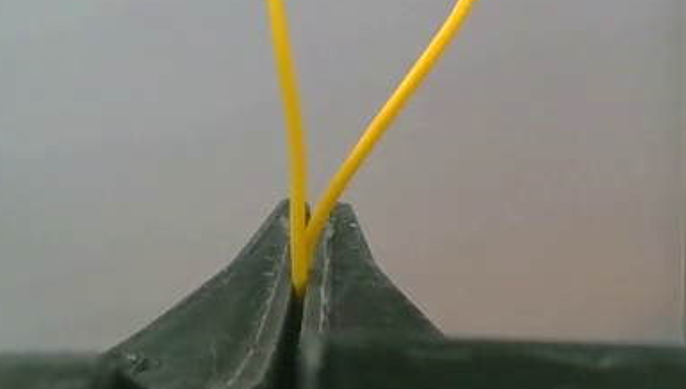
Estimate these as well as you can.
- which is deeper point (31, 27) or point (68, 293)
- Point (68, 293)
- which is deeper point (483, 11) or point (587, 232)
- Point (587, 232)
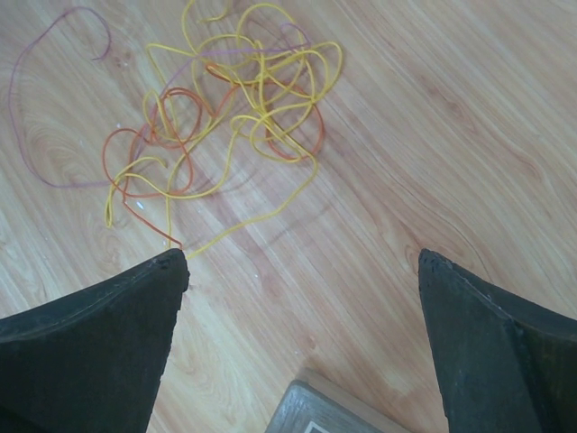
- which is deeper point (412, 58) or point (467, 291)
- Point (412, 58)
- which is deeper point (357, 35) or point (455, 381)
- Point (357, 35)
